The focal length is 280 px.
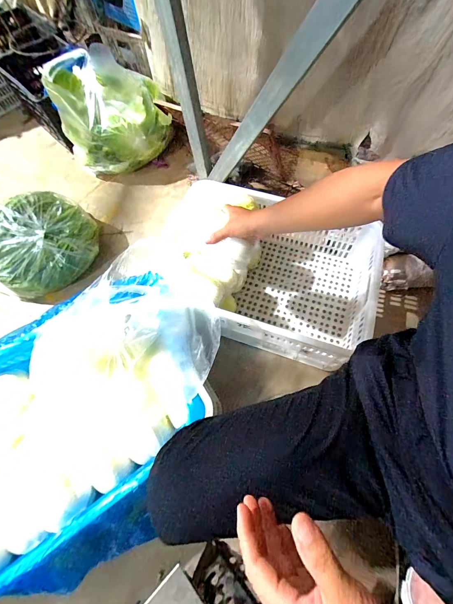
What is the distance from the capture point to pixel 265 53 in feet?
2.449

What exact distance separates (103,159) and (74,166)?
0.208 m

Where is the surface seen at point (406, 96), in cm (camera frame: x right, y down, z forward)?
(43.9, -50.2, 60.6)

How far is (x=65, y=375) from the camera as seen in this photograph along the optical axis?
0.674 metres

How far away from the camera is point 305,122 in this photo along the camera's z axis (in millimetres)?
852

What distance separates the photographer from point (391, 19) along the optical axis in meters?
0.521

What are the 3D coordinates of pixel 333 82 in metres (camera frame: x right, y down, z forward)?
(0.305, -0.625, 0.715)

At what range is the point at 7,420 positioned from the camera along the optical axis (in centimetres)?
72.1

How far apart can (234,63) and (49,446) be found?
1136 mm

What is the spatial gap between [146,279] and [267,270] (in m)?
0.432

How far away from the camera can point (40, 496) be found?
64.6 cm

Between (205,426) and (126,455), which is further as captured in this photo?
(126,455)

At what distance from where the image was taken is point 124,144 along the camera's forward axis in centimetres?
103.7

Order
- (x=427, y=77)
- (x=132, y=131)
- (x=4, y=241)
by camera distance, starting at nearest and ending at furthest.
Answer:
(x=427, y=77) → (x=4, y=241) → (x=132, y=131)

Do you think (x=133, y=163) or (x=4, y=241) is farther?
(x=133, y=163)

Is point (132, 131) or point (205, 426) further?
point (132, 131)

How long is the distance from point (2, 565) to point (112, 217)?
0.957m

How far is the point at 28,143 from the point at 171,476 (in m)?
1.574

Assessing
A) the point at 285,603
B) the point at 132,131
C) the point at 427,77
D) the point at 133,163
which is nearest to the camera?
the point at 285,603

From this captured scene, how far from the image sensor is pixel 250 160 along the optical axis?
1.058 metres

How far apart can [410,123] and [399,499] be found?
791 millimetres

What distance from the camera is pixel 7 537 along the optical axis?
631 mm

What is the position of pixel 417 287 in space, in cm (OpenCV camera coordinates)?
(62.2, -5.2, 87.1)
